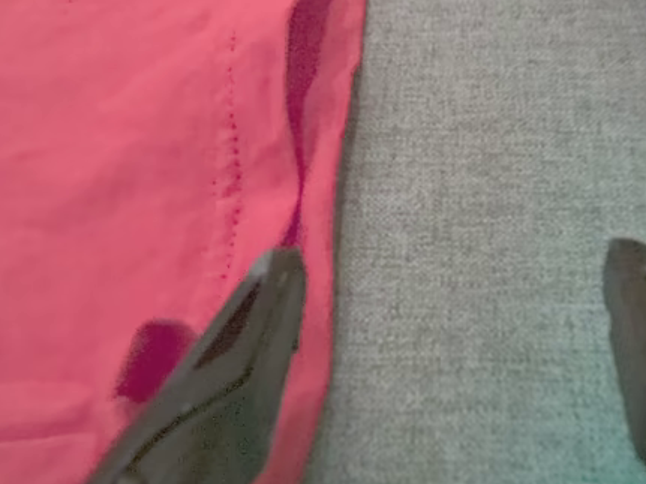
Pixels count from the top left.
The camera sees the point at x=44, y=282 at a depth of 144 mm.
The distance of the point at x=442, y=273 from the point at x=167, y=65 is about 79 mm.
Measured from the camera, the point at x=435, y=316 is 123 mm away.
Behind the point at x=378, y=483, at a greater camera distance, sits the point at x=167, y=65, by 53 mm.
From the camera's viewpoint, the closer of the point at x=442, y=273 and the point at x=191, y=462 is the point at x=191, y=462.
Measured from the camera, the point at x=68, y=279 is 143 mm away.
